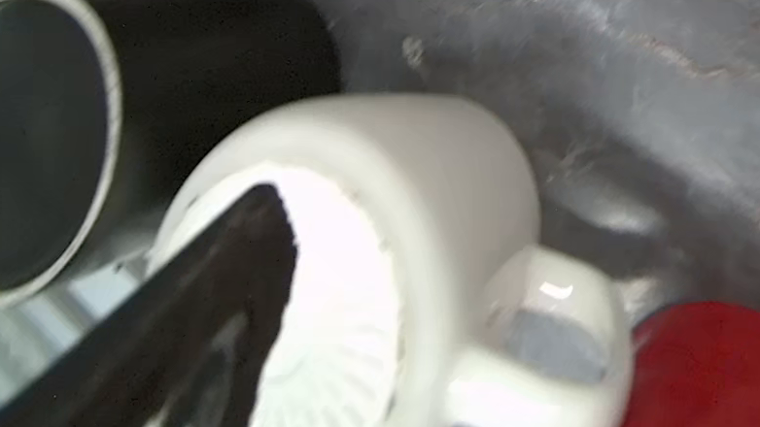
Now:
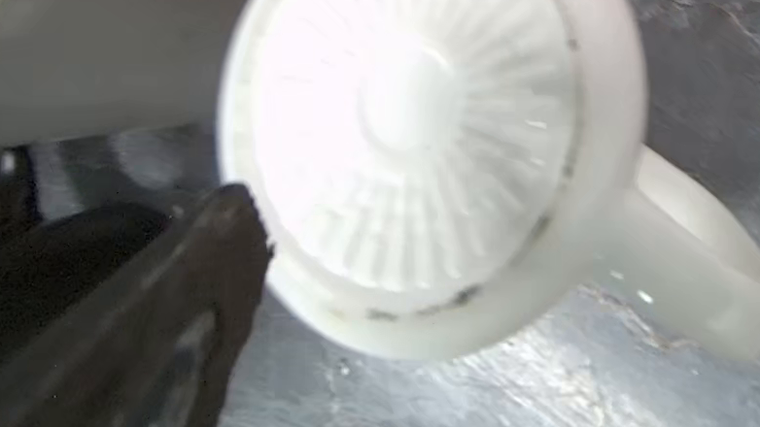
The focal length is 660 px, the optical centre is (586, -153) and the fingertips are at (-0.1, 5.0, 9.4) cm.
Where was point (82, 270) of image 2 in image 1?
[241, 5]
